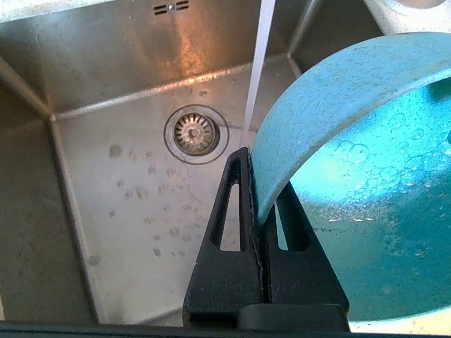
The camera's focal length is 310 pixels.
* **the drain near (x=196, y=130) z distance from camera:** 553 mm.
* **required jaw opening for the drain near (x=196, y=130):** 114 mm.
